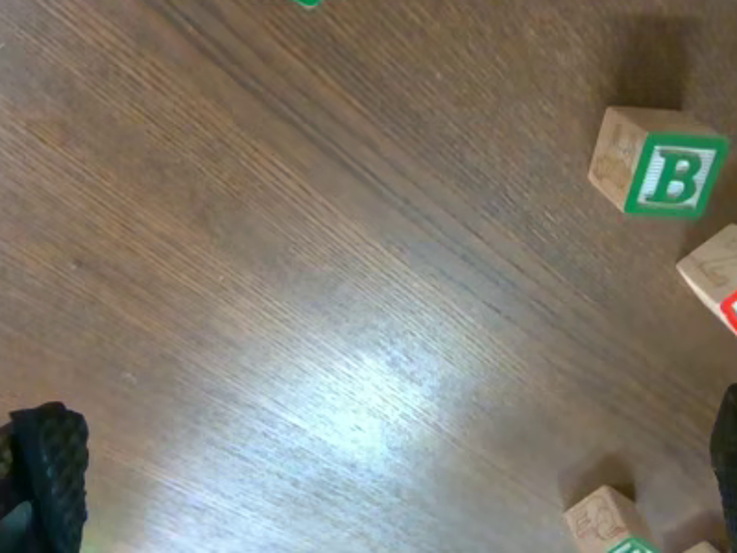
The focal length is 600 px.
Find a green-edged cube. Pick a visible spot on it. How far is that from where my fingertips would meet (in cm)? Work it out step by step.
Where the fingertips would meet: at (374, 434), depth: about 9.5 cm
Green-edged cube: at (662, 152), depth: about 19.6 cm
Forward = object depth - fingertip depth = 19.6 - 9.5 = 10.1 cm
Right of the fingertips: about 9.3 cm
Down from the fingertips: about -5.6 cm
Straight-line distance = sqrt(forward^2 + right^2 + down^2) = sqrt(10.1^2 + 9.3^2 + (-5.6)^2) = 14.8 cm
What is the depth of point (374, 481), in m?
0.30
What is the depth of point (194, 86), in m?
0.20
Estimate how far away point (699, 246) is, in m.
0.25
